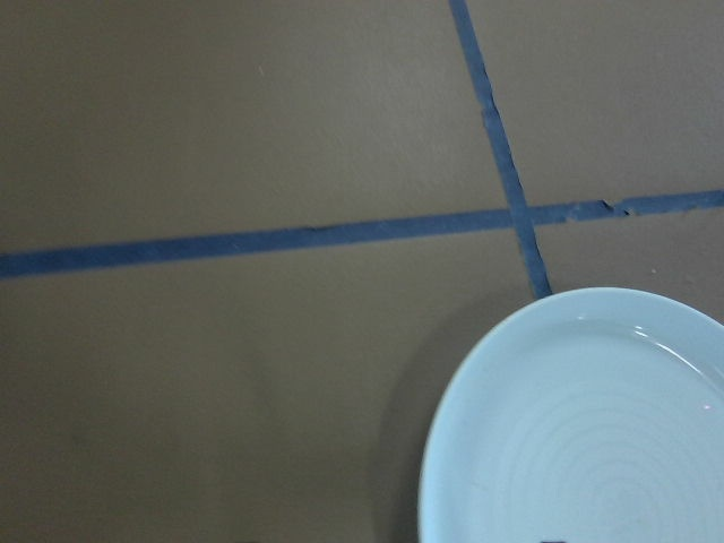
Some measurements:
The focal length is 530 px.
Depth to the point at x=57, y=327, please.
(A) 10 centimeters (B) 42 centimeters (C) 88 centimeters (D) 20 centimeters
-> D
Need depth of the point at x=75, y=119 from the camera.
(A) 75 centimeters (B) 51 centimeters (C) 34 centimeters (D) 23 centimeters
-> D
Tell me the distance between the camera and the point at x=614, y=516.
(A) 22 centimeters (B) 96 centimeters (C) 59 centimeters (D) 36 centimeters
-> A
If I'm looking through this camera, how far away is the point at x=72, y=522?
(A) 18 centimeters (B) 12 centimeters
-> A
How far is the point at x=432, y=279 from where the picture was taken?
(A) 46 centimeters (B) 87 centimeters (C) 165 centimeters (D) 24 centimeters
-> D
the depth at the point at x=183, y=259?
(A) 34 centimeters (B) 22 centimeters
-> B
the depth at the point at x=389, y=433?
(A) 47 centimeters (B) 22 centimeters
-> B
